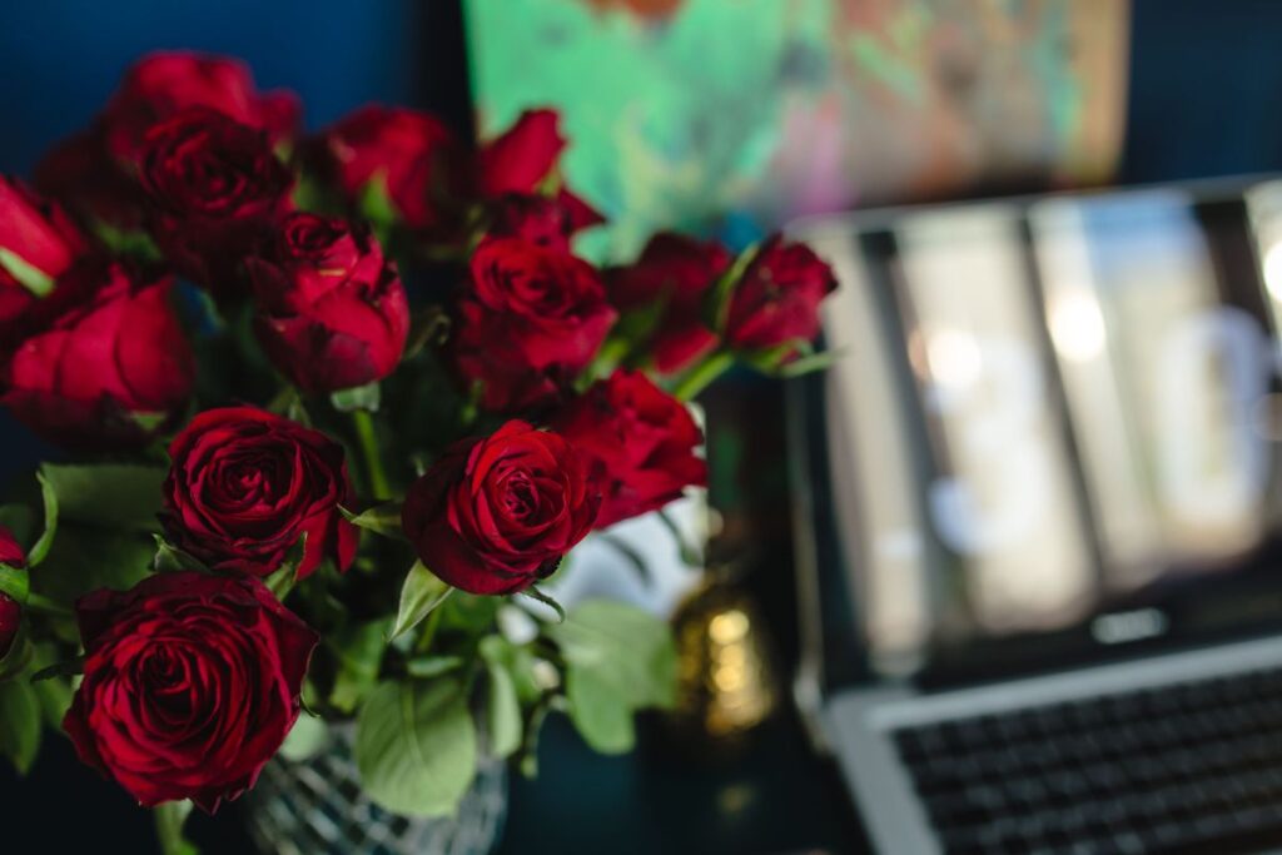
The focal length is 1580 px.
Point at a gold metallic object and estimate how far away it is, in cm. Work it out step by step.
Pixel: (723, 662)
Endpoints: (714, 575), (726, 739)
Span in the image = sqrt((726 - 714)**2 + (739 - 575)**2) = 164 px
Actual span ~ 6.4 cm
Depth = focal length * actual span / span in the image = 1580 * 6.4 / 164 = 61.7 cm
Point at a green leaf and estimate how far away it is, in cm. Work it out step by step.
Pixel: (417, 746)
Endpoints: (413, 815), (420, 681)
Span in the image = sqrt((420 - 413)**2 + (815 - 681)**2) = 134 px
Actual span ~ 4.0 cm
Depth = focal length * actual span / span in the image = 1580 * 4.0 / 134 = 47.2 cm
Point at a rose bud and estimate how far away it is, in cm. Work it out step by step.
Pixel: (185, 685)
Endpoints: (89, 764), (283, 607)
Span in the image = sqrt((283 - 89)**2 + (764 - 607)**2) = 250 px
Actual span ~ 6.1 cm
Depth = focal length * actual span / span in the image = 1580 * 6.1 / 250 = 38.6 cm
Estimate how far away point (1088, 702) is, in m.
0.647
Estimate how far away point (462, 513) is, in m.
0.394
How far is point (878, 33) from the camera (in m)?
0.658
